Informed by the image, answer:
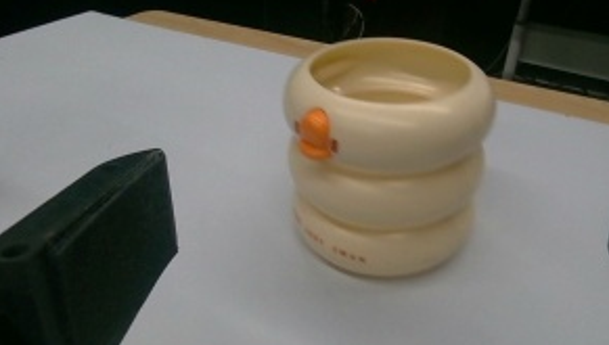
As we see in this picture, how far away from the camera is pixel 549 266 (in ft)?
0.77

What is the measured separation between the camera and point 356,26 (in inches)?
75.38

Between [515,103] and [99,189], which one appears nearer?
[99,189]

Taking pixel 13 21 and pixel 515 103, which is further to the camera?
pixel 13 21

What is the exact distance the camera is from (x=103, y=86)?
0.44 meters

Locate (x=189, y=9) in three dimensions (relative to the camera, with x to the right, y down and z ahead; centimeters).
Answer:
(-37.4, -54.0, 152.4)

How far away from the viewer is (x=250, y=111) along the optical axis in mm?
392

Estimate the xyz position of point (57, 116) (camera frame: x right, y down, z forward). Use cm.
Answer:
(-20.3, -4.7, 39.7)

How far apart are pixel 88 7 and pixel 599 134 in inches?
53.67

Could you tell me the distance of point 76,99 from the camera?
42.0 cm

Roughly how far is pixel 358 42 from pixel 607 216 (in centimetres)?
18.9

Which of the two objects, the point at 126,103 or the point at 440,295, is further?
the point at 126,103

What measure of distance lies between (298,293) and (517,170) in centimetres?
18.2

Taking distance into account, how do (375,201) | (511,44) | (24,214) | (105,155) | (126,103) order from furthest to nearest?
1. (511,44)
2. (126,103)
3. (105,155)
4. (24,214)
5. (375,201)

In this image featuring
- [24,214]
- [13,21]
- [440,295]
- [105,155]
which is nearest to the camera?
[440,295]

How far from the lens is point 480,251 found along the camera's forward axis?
0.806 feet

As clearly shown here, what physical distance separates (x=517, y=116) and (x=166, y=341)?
0.32 metres

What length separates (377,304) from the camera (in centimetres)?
22.3

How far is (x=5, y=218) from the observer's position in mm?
294

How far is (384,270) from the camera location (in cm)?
22.2

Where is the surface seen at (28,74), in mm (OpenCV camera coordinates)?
(-265, -96, 464)

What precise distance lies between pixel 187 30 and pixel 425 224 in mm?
512

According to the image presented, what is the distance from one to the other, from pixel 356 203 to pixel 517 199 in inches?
5.45
